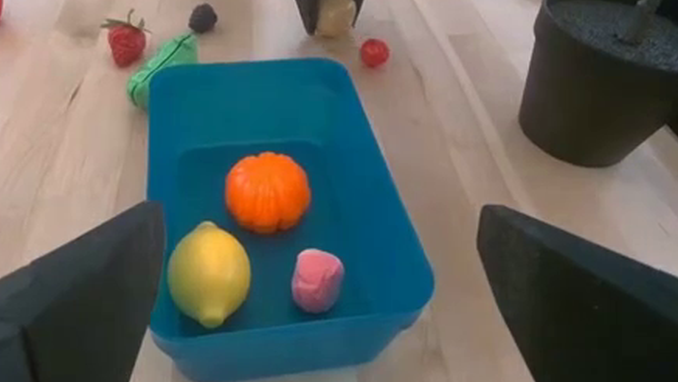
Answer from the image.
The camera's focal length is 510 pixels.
- Does the left side of the frame lie nearer to the lemon than the right side does?
- yes
- If this photo were cropped to just its right half, would most of the lemon survive the crop?
- no
- If the picture were flipped upside down, would the lemon be above the orange toy?
- yes
